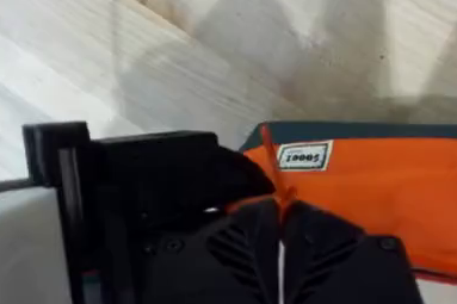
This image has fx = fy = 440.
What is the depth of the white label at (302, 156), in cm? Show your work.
Physical span ≈ 3.2 cm
Edges: (278, 157), (329, 155)
Span in the image = √((329 - 278)² + (157 - 155)²) = 51 px
Depth = focal length · physical span / span in the image = 440 · 3.2 / 51 = 27.6 cm
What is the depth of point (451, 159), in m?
0.224
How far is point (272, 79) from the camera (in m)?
0.298
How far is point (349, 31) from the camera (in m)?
0.267
